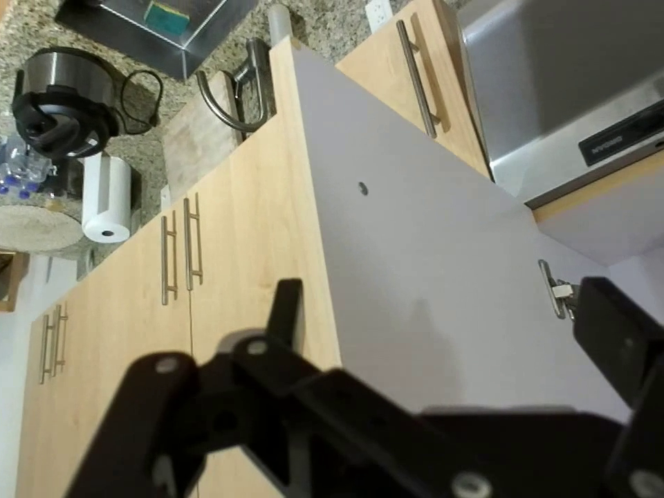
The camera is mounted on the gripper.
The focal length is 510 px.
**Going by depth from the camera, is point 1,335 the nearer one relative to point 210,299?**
no

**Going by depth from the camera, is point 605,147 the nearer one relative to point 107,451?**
no

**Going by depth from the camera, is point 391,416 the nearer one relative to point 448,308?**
yes

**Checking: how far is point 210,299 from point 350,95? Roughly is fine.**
Close to 27 in.

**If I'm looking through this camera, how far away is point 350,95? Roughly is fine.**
Point 350,95 sits about 13 in away.

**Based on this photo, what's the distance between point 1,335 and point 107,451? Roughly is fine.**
About 111 in, straight-line.

